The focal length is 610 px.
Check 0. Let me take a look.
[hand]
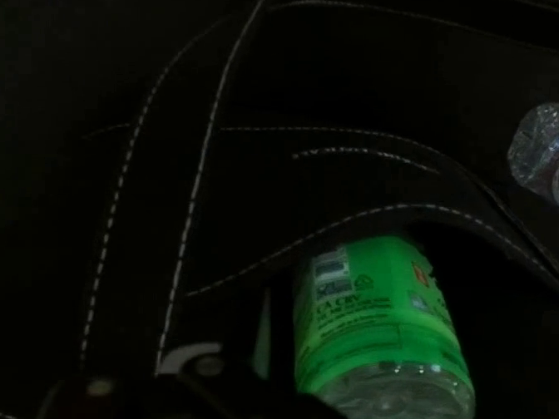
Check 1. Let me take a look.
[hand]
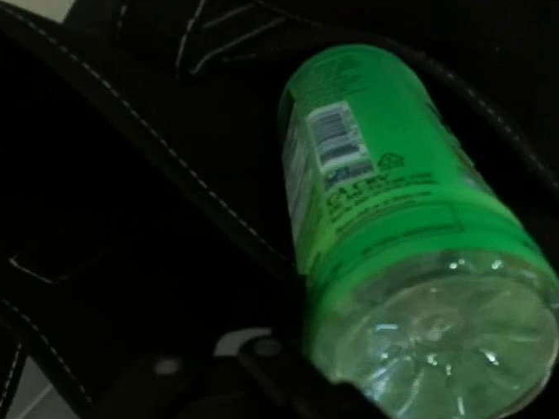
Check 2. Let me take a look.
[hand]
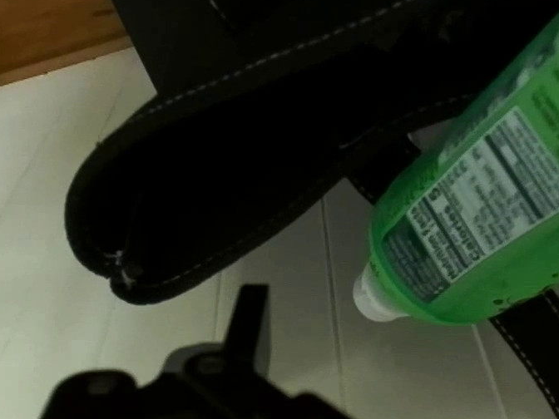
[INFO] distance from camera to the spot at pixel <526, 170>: 6.6 inches
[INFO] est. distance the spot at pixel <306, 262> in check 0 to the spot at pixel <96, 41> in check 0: 10.4 inches
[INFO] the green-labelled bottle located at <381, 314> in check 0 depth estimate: 8.8 inches
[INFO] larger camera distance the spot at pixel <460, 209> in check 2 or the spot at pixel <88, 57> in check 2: the spot at pixel <88, 57> in check 2
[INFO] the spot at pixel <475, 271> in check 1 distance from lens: 5.3 inches
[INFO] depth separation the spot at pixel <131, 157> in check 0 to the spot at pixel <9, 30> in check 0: 8.6 inches
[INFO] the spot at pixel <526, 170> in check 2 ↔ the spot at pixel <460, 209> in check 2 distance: 1.1 inches
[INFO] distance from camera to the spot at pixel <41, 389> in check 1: 15.0 inches
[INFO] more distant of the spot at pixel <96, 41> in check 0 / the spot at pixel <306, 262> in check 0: the spot at pixel <96, 41> in check 0
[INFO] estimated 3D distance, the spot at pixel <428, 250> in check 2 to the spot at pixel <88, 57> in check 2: 34.8 inches
